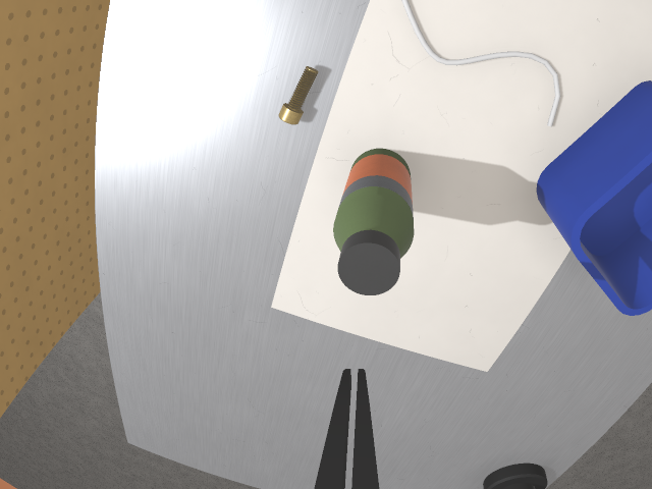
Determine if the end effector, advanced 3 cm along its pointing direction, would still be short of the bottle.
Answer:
Yep.
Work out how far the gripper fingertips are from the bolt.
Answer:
Approximately 19.8 cm.
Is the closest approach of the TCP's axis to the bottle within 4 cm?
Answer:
Yep.
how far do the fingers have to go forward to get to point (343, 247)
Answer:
Approximately 6.8 cm.
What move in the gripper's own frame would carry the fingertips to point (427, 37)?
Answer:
Right by 4.1 cm, then up by 11.6 cm, then forward by 18.3 cm.
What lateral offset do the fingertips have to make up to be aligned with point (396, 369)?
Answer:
Right by 2.7 cm.
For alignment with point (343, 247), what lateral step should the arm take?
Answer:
Left by 0.8 cm.
